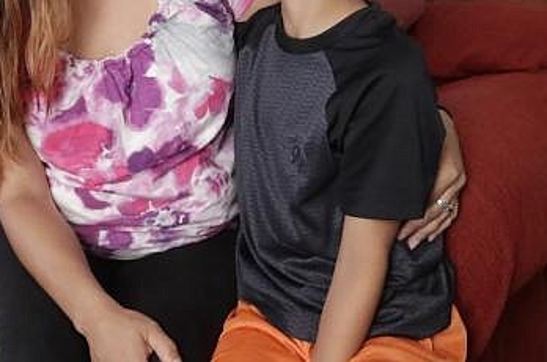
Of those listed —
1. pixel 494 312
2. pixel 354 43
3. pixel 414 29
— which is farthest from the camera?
pixel 414 29

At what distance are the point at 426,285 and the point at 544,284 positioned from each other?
0.62 m

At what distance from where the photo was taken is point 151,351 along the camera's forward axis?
1.01m

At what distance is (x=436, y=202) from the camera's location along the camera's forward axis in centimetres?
106

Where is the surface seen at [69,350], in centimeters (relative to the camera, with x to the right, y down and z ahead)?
(-25, 21, 105)

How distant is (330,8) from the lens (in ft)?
3.32

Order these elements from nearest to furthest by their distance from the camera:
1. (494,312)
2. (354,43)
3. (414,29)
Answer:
(354,43) → (494,312) → (414,29)

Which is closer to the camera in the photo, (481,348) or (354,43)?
(354,43)

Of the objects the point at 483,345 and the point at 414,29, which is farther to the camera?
the point at 414,29

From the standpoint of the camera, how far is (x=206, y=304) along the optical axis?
1101 mm

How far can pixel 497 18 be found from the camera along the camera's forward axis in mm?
1768

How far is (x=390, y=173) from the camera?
923mm

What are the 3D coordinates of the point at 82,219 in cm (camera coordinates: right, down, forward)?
(-26, 5, 115)

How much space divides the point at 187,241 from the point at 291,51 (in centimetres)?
32

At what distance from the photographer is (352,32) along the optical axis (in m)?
0.97

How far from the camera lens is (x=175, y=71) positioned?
1106 millimetres

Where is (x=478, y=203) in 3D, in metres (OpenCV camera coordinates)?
(0.27, 0.03, 1.16)

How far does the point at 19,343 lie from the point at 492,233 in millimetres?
620

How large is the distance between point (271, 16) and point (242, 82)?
10 centimetres

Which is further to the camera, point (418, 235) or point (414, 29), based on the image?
point (414, 29)

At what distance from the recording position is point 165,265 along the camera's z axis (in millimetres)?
1145

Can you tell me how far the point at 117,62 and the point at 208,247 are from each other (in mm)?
281

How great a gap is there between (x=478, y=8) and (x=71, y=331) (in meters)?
1.16
